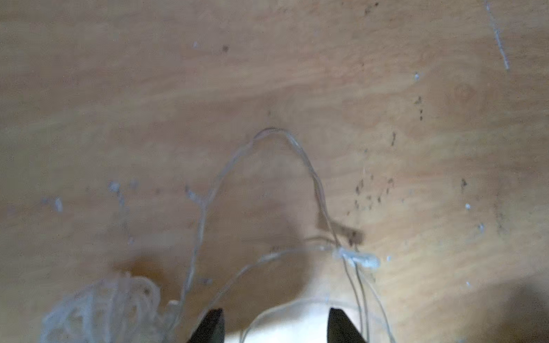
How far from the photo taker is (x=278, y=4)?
0.356 feet

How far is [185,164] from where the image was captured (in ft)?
0.316

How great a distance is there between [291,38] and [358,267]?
10.4cm

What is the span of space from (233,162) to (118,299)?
6.6 centimetres

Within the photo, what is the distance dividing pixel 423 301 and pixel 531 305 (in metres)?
0.074

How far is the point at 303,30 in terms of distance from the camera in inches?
4.35

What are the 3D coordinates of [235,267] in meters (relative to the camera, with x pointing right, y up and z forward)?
(-0.017, -0.039, 0.098)

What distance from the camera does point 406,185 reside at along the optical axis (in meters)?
0.118

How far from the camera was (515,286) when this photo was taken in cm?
13.0

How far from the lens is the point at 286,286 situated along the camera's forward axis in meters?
0.102

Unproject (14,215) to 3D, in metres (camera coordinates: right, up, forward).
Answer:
(-0.094, -0.015, 0.082)

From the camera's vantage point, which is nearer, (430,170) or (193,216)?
(193,216)

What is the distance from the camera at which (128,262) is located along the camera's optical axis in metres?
0.089

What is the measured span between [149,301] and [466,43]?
7.54 inches

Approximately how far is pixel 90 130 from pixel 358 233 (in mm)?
121

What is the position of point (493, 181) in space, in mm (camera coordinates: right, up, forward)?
(119, -6, 130)

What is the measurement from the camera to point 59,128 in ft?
0.286

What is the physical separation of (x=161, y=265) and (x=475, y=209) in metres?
0.158

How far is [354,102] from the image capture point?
0.374 feet

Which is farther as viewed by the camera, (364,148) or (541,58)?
(541,58)

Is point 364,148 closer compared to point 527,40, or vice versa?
point 364,148
